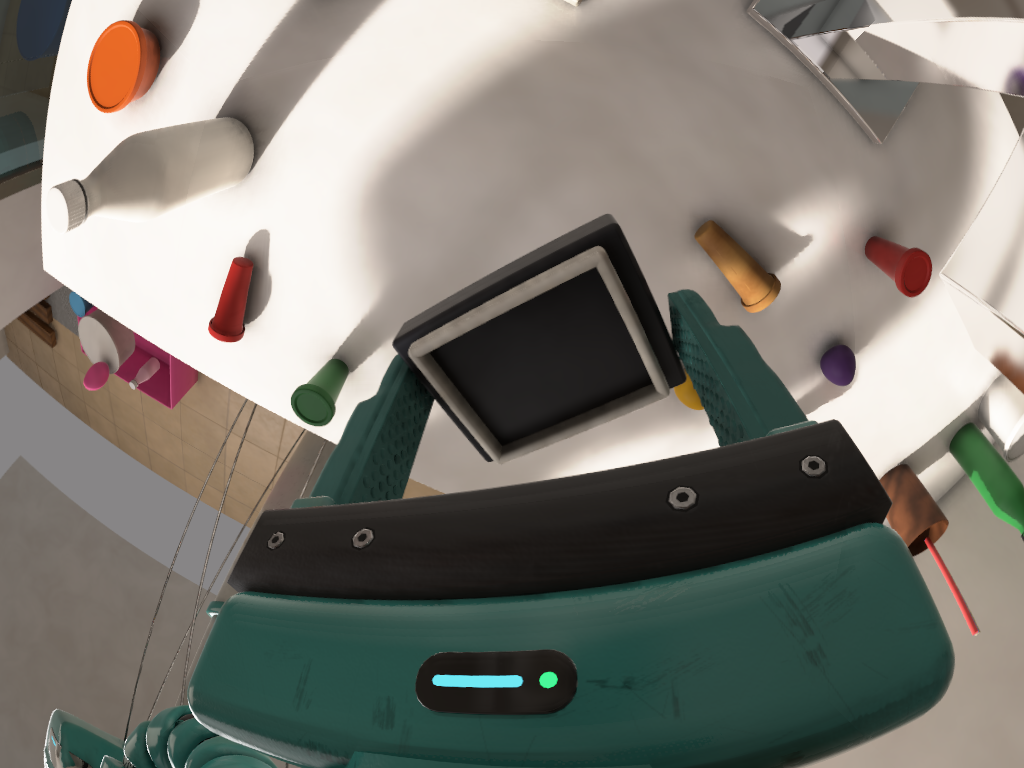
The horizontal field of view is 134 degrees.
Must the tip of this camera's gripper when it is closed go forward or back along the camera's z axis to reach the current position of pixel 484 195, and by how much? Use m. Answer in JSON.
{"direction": "forward", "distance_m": 0.204}

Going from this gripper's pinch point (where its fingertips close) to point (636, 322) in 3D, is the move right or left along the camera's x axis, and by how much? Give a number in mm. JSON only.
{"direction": "right", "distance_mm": 24}

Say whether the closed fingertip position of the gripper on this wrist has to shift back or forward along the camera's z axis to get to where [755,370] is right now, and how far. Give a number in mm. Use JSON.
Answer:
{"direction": "back", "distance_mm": 60}

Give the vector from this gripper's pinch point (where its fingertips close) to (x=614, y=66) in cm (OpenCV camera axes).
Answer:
(7.1, -24.3, 13.2)

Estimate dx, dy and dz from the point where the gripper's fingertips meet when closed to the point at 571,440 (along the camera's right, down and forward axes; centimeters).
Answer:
(5.8, 8.0, 35.4)

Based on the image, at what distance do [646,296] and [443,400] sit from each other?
75 millimetres

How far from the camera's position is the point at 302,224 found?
0.375 metres

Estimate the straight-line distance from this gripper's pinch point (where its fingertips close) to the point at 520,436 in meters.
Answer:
0.034

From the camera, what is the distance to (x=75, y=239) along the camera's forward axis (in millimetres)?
373

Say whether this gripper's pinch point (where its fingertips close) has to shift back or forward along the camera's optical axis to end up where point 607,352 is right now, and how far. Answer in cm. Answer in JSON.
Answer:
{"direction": "back", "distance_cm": 1.8}

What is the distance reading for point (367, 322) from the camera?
43.4cm

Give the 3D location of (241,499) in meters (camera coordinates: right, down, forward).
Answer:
(-1.559, 0.666, 2.133)

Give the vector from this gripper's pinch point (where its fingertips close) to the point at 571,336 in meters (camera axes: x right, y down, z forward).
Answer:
(0.006, 0.000, -0.020)

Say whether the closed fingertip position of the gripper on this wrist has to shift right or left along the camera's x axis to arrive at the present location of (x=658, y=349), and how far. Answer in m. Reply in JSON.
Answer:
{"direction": "right", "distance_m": 0.034}

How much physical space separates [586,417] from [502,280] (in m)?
0.053

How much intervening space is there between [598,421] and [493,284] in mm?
55

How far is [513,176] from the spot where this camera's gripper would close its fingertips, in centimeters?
25.3

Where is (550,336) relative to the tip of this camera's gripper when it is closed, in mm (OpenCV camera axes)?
(0, 0, -20)

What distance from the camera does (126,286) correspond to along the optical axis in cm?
41.6

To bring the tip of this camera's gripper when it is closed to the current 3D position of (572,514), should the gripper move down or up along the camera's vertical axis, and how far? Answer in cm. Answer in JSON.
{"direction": "down", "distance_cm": 3.3}
